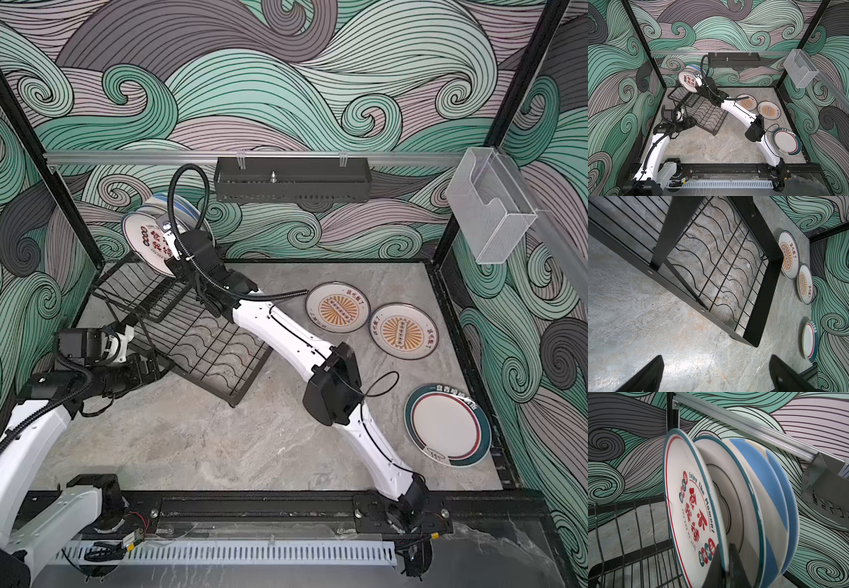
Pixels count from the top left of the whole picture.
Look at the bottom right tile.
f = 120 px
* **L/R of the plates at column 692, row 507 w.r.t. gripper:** left
